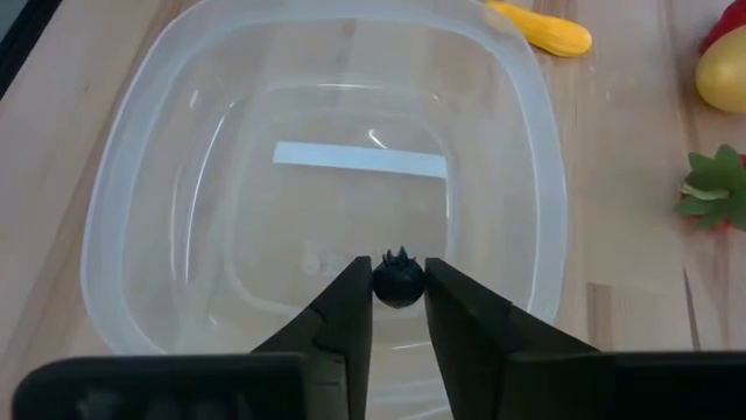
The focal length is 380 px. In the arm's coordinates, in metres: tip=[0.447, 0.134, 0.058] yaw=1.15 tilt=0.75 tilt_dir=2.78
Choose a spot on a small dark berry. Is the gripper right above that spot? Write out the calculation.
Small dark berry: pixel (396, 280)
Going straight down, the gripper lands at: (408, 273)
Gap right in the picture ≈ -0.003 m
Gap up in the picture ≈ -0.003 m
Picture right, in the arm's axes = (cos(yaw), sin(yaw)) = (cos(1.15), sin(1.15)) = (0.408, 0.913)
Picture up, in the arm's axes = (-sin(yaw), cos(yaw)) = (-0.913, 0.408)
Move = gap right · picture right + gap up · picture up = -0.003 · (0.408, 0.913) + (-0.003) · (-0.913, 0.408) = (0.002, -0.004) m
Goal = tip + move = (0.447, 0.134) + (0.002, -0.004) = (0.449, 0.130) m
Distance to move = √(0.002² + (-0.004)²) = 0.004 m
Lined up (within 0.02 m)? 0.004 < 0.02, so yes
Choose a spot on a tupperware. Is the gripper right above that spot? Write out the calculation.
Tupperware: pixel (153, 153)
Going straight down, the gripper lands at: (408, 273)
Gap right in the picture ≈ -0.128 m
Gap up in the picture ≈ 0.078 m
Picture right, in the arm's axes = (cos(yaw), sin(yaw)) = (cos(1.15), sin(1.15)) = (0.408, 0.913)
Picture up, in the arm's axes = (-sin(yaw), cos(yaw)) = (-0.913, 0.408)
Move = gap right · picture right + gap up · picture up = -0.128 · (0.408, 0.913) + 0.078 · (-0.913, 0.408) = (-0.123, -0.085) m
Goal = tip + move = (0.447, 0.134) + (-0.123, -0.085) = (0.324, 0.049) m
Distance to move = √((-0.123)² + (-0.085)²) = 0.150 m
Lined up (within 0.02 m)? 0.150 ≥ 0.02, so no
